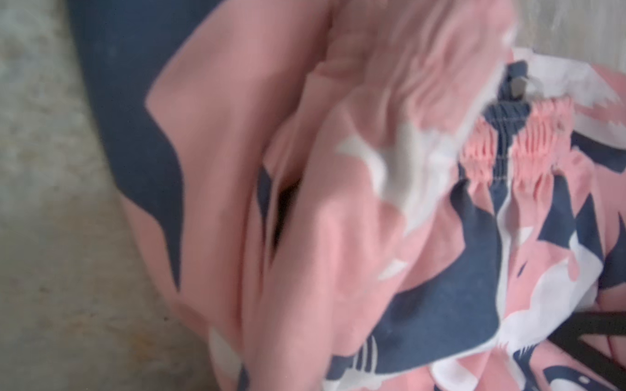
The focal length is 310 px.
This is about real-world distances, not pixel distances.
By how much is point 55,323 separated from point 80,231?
1.8 centimetres

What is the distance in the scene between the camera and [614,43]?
30.7 centimetres

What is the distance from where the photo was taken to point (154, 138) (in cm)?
6.5

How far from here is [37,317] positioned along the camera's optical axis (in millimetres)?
56

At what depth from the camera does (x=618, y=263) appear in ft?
0.556

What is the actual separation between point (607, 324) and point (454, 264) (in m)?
0.138

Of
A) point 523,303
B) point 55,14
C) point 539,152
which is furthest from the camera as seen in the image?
point 523,303

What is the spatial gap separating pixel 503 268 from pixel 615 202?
131mm

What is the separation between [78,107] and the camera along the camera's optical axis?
6.2 cm

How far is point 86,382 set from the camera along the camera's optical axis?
0.200 feet

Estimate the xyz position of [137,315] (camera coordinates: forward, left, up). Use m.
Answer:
(0.068, 0.041, -0.026)

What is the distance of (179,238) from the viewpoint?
6.7cm

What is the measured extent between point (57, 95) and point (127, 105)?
1.3 cm

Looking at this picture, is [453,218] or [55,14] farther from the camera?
[453,218]

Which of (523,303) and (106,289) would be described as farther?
(523,303)

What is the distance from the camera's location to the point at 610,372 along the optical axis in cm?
16.5

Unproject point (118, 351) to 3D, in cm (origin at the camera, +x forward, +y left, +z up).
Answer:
(6.5, 4.5, -3.3)

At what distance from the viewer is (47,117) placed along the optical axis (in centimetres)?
5.9

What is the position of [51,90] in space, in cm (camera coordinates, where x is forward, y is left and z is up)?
(5.9, 5.1, 1.9)

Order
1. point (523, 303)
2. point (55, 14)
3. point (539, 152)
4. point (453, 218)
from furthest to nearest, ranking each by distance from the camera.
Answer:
point (523, 303) → point (539, 152) → point (453, 218) → point (55, 14)

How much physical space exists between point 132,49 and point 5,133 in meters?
0.028

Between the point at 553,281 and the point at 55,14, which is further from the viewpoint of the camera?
the point at 553,281

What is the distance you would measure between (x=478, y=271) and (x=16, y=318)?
0.107 meters
